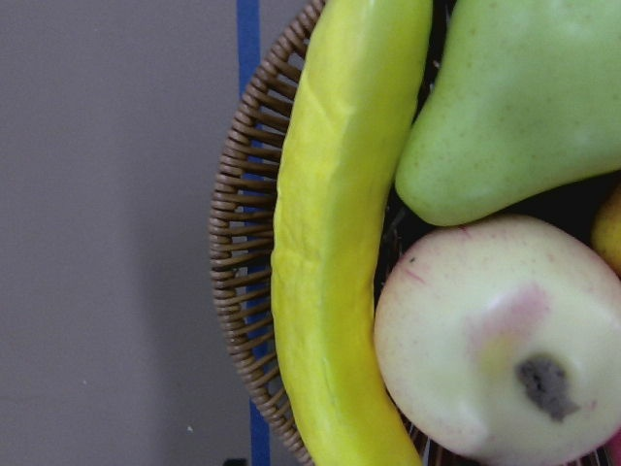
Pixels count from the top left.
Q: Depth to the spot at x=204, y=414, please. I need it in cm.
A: 24 centimetres from the camera.
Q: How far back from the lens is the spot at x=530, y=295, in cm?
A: Roughly 12 centimetres from the viewpoint.
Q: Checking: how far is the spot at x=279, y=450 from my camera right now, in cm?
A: About 23 centimetres.
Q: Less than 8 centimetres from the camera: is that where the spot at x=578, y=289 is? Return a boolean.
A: false
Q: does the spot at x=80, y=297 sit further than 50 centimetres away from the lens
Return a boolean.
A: false
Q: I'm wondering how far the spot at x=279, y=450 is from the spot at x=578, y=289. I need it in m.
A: It comes to 0.18 metres.
